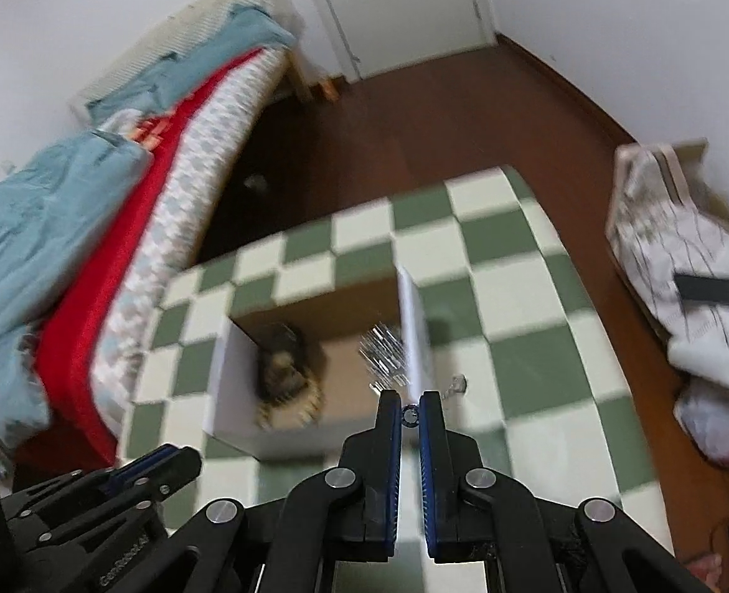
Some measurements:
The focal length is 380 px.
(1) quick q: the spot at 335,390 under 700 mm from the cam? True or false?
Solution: true
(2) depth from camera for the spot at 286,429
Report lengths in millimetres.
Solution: 264
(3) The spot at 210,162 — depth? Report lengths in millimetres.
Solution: 897
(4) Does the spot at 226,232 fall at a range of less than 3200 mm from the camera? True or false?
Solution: true
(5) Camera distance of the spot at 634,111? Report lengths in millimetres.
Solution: 844
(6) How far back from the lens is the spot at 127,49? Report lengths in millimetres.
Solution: 1649
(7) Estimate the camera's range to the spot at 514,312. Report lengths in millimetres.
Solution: 327
